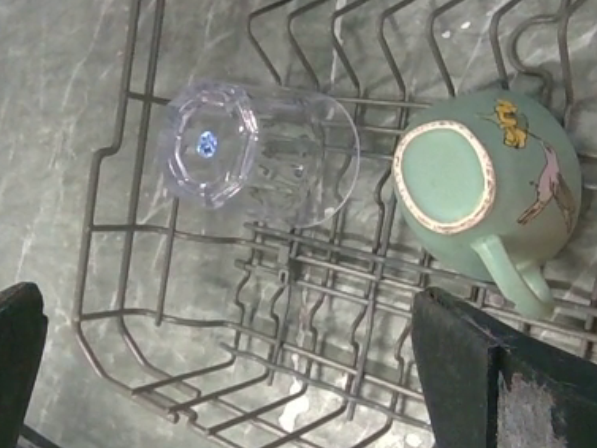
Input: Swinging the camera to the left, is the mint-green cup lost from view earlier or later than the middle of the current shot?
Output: Earlier.
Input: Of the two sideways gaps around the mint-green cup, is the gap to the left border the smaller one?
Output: No.
